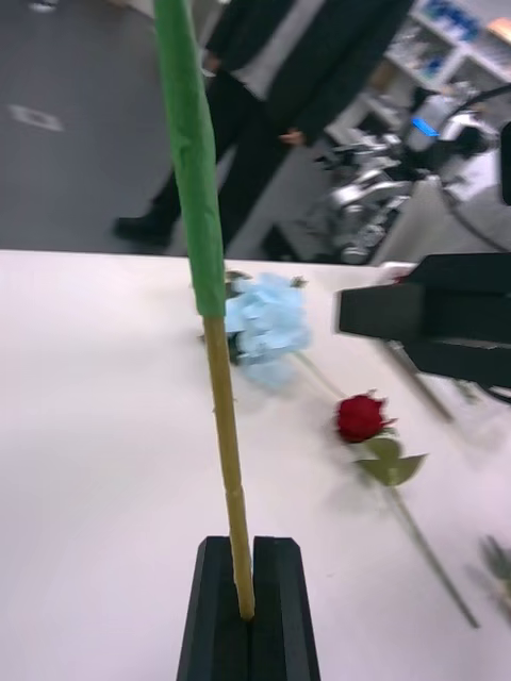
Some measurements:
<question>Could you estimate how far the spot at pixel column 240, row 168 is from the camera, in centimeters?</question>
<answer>150.8 cm</answer>
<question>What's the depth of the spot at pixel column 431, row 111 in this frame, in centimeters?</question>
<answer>211.3 cm</answer>
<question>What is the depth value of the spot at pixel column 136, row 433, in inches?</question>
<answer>16.4 in</answer>
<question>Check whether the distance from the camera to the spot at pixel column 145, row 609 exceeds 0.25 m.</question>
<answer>Yes</answer>
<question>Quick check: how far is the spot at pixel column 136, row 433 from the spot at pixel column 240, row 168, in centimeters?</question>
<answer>130.8 cm</answer>
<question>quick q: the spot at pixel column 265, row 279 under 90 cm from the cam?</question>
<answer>Yes</answer>
